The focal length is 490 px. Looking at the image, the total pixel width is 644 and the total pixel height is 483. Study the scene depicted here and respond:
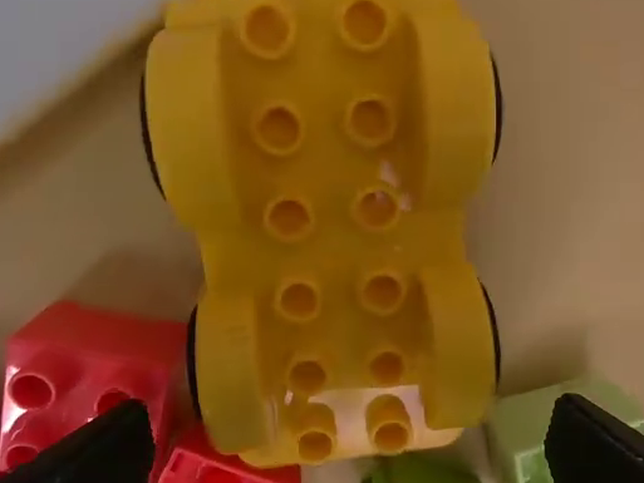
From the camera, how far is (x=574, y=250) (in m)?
0.121

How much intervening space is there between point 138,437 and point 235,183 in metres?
0.050

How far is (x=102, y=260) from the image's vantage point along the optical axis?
0.118m

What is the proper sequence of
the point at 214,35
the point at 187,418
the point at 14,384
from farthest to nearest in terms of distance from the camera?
the point at 187,418 → the point at 14,384 → the point at 214,35

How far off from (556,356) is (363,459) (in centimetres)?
5.9

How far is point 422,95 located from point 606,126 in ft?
0.209

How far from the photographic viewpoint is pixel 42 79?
10.7cm

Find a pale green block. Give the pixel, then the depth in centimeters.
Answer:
[525,419], 11.7 centimeters

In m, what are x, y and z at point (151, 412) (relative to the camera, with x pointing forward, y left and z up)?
(0.106, 0.036, -0.036)

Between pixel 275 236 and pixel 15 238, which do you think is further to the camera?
pixel 15 238

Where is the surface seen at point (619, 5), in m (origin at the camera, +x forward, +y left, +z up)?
(0.106, -0.067, 0.053)

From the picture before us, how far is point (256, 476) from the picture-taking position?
11.7 centimetres

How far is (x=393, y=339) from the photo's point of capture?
93 millimetres

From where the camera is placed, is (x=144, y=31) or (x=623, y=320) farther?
(x=623, y=320)

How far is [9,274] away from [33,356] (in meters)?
0.026

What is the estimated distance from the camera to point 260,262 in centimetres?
9.0

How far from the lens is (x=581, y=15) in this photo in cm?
10.6

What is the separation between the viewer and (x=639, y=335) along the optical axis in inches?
5.01
